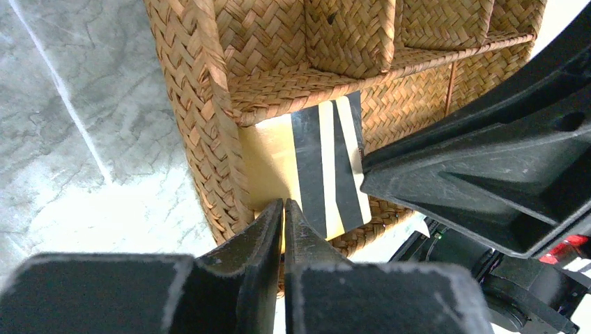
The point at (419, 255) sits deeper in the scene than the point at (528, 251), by 248 mm.
